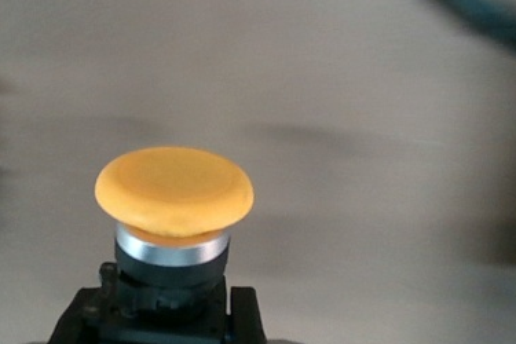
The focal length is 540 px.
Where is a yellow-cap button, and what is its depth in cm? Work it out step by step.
Position in the image: (165, 191)
Edge pixels: (95, 191), (252, 191)
Size in the image = 252 − 95 = 157 px
True size ≈ 3.8 cm
Distance from the camera = focal length × true size / size in the image = 540 × 3.8 / 157 = 13.1 cm
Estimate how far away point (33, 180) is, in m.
0.208
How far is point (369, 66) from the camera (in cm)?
17.8
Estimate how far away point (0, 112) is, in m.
0.200
